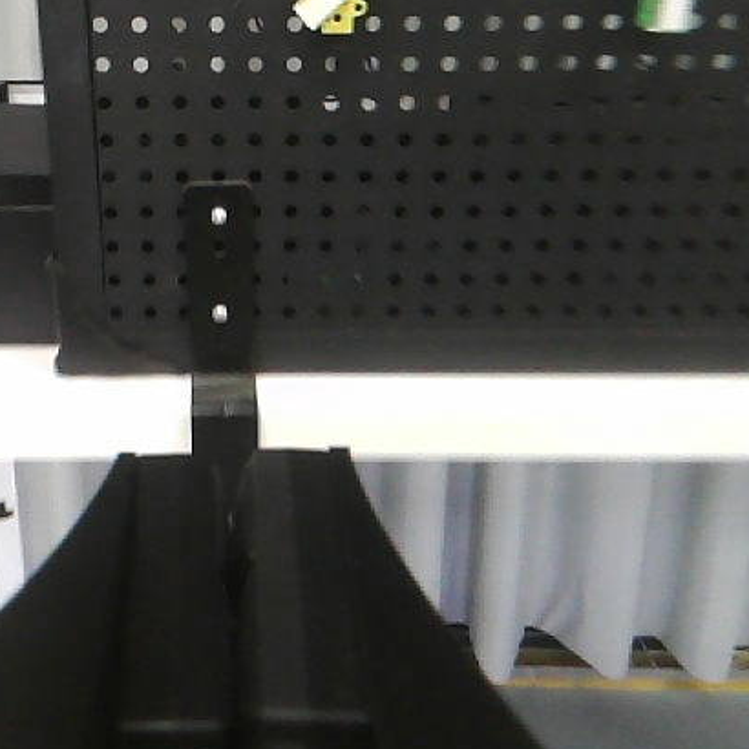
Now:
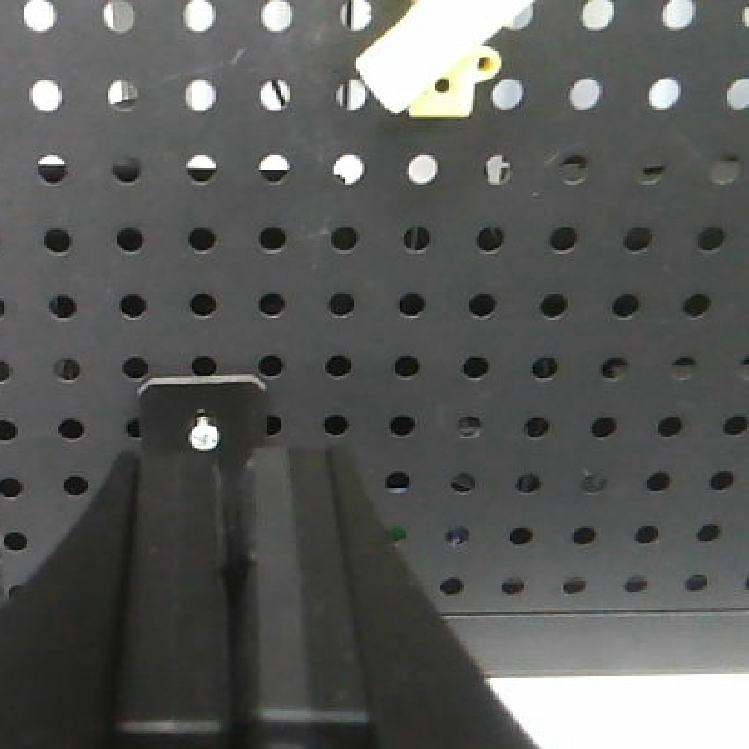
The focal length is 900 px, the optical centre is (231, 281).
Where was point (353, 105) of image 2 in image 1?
[295, 29]
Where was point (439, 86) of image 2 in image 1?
[336, 18]
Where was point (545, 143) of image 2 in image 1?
[394, 49]
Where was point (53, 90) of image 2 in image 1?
[143, 21]
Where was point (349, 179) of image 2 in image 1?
[294, 70]
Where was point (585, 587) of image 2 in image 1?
[435, 313]
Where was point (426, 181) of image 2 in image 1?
[334, 70]
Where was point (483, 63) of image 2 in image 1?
[358, 6]
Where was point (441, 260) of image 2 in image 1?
[344, 114]
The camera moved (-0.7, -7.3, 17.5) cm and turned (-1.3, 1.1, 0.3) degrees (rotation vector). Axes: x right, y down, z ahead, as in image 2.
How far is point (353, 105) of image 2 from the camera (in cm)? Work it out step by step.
In image 1: (295, 29)
Lens distortion: small
Corrected for the turn = (295, 29) rotated by (1.3, -1.1, -0.3) degrees = (277, 7)
Shift in y = 7 - 105 = -98 px
Pixels from centre = 7 - 281 = -274 px
Depth = (focal length * move down - pixels from centre * move ahead) / shift = (900 * (-7.3) - (-274) * 17.5) / (-98) = (-6570 - (-4795)) / (-98) = -1775 / (-98) = 18.1 cm
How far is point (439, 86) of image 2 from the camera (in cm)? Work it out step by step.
In image 1: (336, 18)
Lens distortion: small
Corrected for the turn = (336, 18) rotated by (1.3, -1.1, -0.3) degrees = (318, -4)
Shift in x = 318 - 439 = -121 px
Pixels from centre = 318 - 231 = 87 px
Depth = (focal length * move right - pixels from centre * move ahead) / shift = (900 * (-0.7) - 87 * 17.5) / (-121) = (-630 - 1522.5) / (-121) = -2152.5 / (-121) = 17.8 cm
